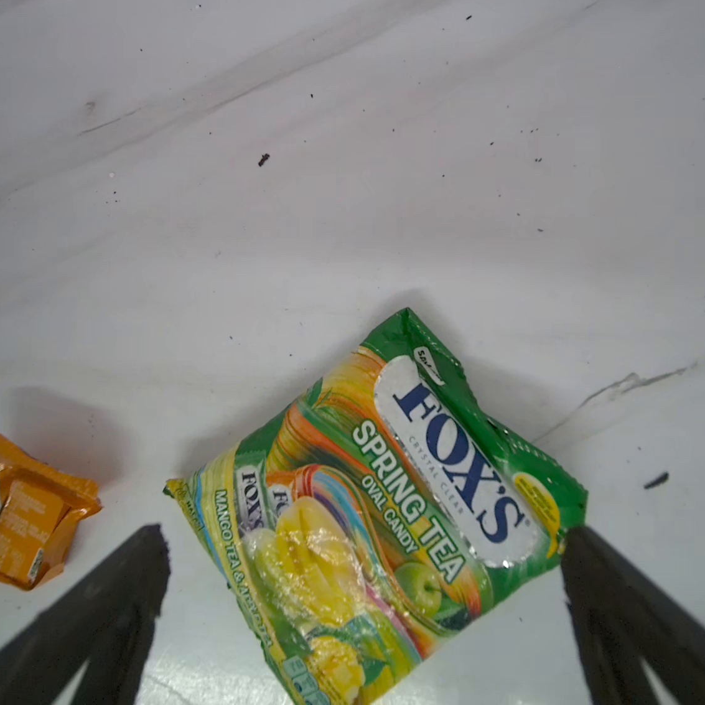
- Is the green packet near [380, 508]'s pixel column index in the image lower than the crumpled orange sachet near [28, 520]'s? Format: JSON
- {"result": "no"}
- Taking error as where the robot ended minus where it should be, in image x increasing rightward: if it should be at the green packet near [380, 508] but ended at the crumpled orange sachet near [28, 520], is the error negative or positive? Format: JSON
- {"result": "negative"}
